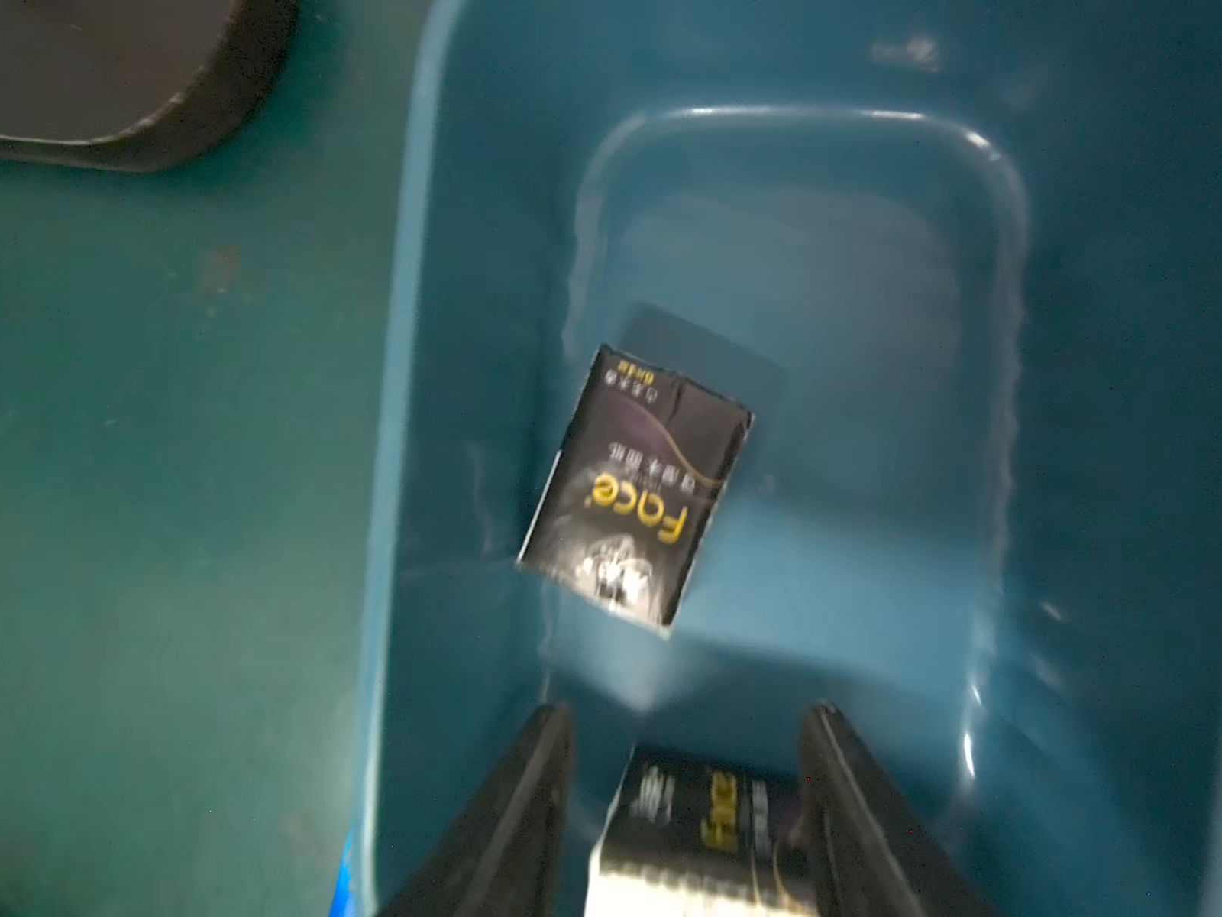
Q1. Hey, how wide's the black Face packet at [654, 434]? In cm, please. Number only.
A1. 4.6

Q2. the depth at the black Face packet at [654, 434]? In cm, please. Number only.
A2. 14.1

